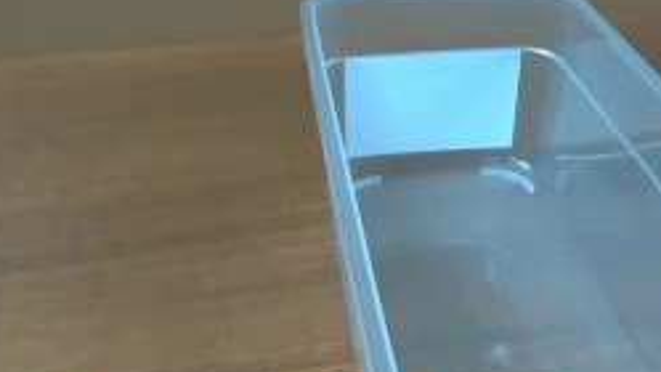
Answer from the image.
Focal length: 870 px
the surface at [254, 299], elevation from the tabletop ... 0 millimeters.
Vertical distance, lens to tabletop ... 243 millimeters.
